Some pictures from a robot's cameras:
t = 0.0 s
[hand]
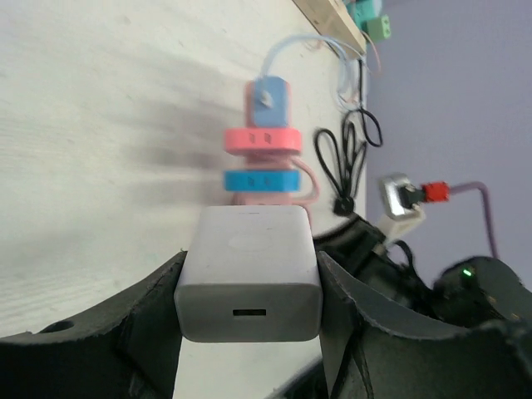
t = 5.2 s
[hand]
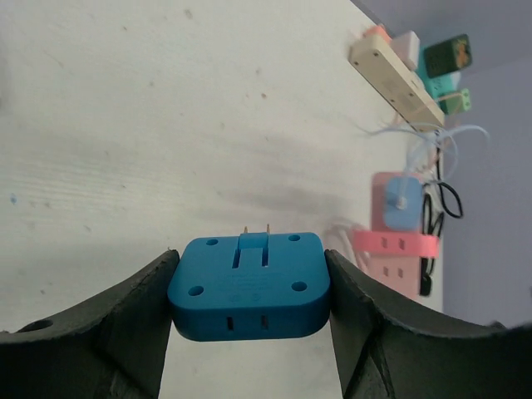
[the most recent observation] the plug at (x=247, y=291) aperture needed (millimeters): 61
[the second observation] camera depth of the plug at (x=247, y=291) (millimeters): 116
